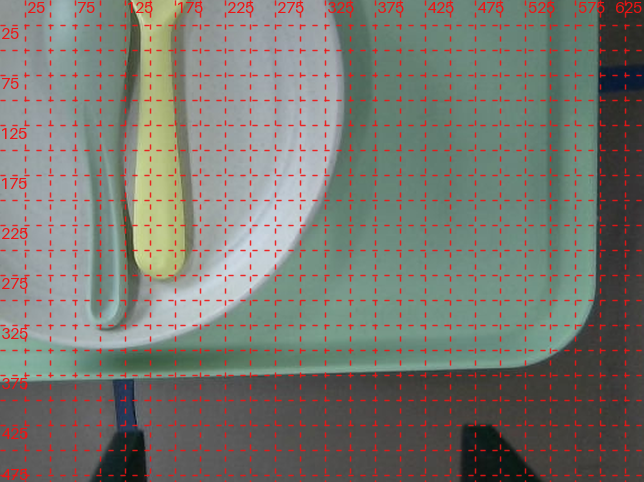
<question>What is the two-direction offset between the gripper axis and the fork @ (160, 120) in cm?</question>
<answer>Left by 5.3 centimetres / up by 9.6 centimetres</answer>
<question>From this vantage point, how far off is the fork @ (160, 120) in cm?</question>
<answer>24.4 centimetres</answer>
